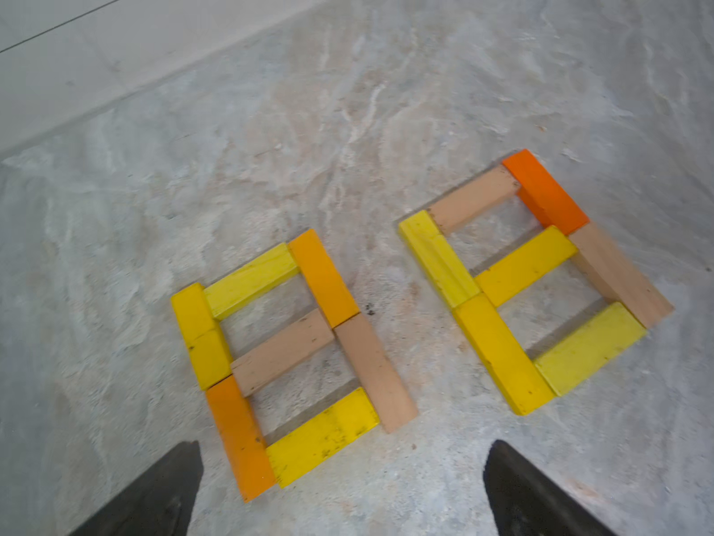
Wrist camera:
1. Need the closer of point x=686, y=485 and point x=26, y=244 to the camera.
That's point x=686, y=485.
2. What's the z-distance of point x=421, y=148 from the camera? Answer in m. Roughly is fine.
Estimated at 0.33 m.
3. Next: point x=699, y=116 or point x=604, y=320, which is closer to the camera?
Looks like point x=604, y=320.
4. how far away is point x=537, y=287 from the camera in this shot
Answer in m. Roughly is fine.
Looks like 0.28 m.
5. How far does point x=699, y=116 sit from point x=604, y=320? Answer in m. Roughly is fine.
About 0.25 m, straight-line.
